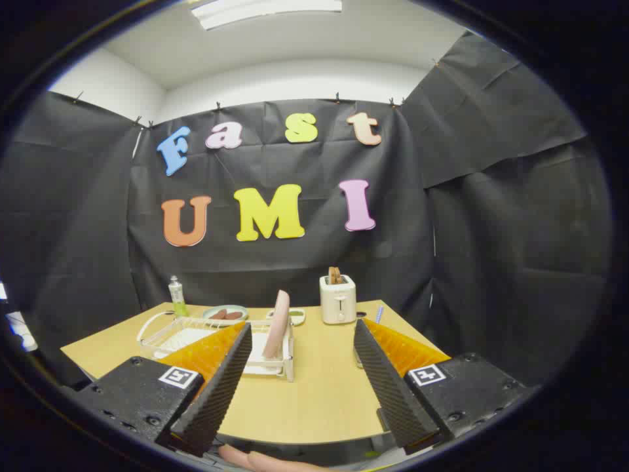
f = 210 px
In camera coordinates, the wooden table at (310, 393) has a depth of 302 mm.
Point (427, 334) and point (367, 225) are 822 mm apart.
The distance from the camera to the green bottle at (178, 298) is 697 mm.
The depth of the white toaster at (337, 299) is 680 mm.
